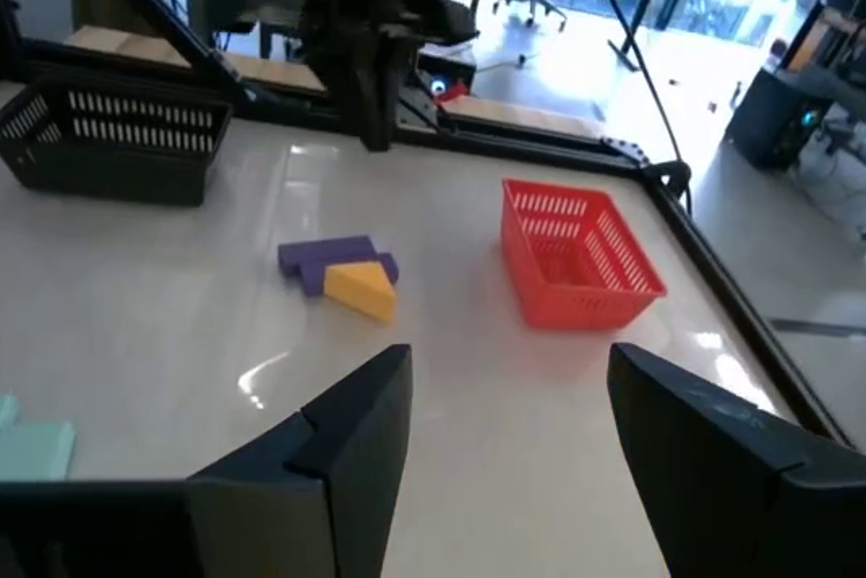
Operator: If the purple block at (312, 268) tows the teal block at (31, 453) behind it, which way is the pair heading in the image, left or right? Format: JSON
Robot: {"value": "right"}
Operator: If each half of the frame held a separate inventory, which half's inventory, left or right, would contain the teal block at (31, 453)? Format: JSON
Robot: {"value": "left"}
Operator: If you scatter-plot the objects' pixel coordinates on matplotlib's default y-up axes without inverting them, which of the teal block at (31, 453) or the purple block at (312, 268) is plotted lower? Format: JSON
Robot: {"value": "the purple block"}
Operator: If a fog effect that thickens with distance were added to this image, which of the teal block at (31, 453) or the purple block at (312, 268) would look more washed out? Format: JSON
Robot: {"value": "the purple block"}
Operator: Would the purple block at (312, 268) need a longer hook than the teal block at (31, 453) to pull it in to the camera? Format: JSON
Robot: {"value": "yes"}
